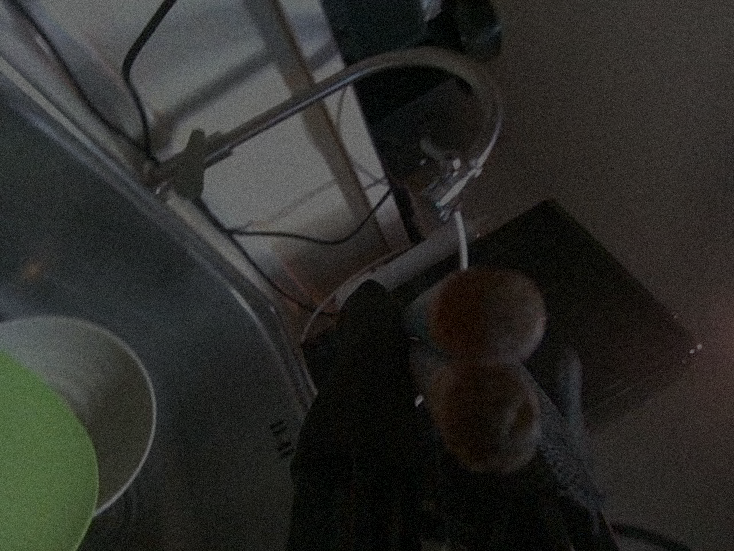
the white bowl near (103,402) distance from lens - 0.410 meters
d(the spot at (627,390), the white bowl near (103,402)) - 0.576 meters
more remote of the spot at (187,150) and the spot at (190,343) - The spot at (190,343)
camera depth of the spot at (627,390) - 0.564 meters
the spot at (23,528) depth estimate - 0.309 meters
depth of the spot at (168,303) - 0.533 meters
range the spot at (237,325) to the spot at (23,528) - 0.301 meters
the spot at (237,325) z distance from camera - 0.583 meters
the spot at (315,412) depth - 0.067 meters
